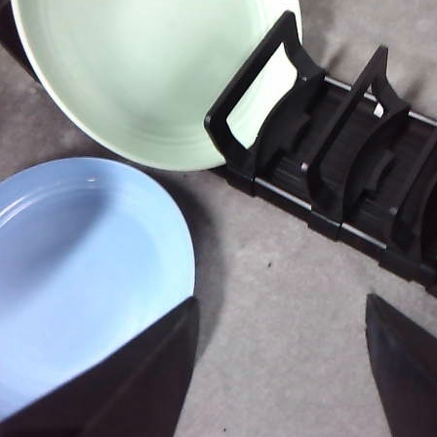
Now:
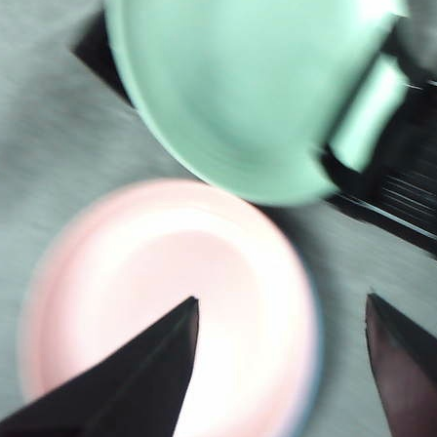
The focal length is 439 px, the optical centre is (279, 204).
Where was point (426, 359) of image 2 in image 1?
on the gripper
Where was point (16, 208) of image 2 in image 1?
out of view
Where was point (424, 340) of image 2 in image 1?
on the gripper
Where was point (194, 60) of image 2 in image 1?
[93, 23]
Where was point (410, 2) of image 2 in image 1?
[312, 8]
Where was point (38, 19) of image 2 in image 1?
out of view
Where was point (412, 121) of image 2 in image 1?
[302, 108]
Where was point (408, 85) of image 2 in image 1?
[299, 75]
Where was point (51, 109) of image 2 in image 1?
out of view
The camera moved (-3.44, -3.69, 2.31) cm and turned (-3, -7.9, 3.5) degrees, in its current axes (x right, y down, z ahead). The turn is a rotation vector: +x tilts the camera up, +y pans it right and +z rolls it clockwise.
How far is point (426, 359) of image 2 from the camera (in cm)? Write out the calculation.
Match in image 1: it moves with the camera, so can't triangulate
Estimated depth ≈ 8.5 cm
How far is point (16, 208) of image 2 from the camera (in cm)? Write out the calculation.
Match in image 1: out of view, so can't triangulate
Estimated depth ≈ 40.4 cm
